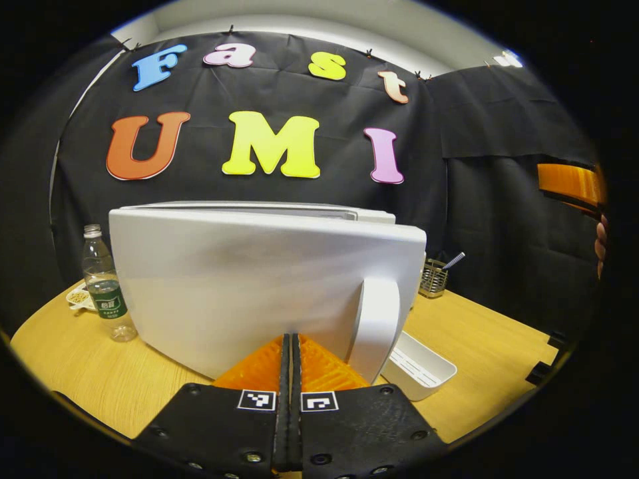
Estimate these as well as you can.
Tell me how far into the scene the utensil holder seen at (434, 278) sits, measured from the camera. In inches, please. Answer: 19.6 in.
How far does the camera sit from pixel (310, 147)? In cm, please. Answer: 71.2 cm.
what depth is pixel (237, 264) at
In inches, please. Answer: 5.1 in.
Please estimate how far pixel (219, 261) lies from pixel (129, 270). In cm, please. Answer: 13.5 cm.
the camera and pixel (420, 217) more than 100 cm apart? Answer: No.
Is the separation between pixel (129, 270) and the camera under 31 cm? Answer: Yes.
